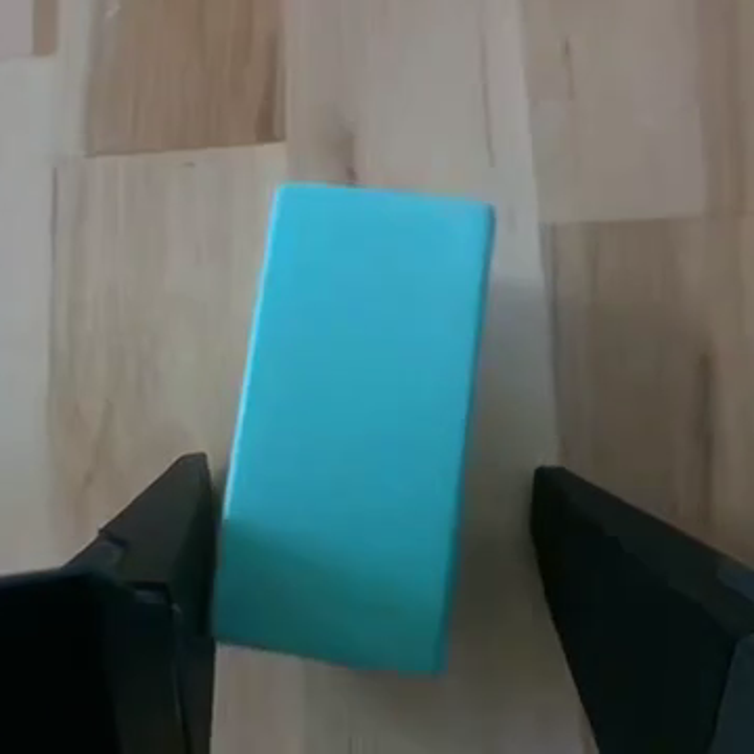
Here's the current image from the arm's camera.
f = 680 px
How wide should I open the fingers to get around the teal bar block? 2.8 centimeters wide.
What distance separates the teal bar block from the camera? About 8.2 centimeters.
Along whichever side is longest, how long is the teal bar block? Approximately 5.8 centimeters.
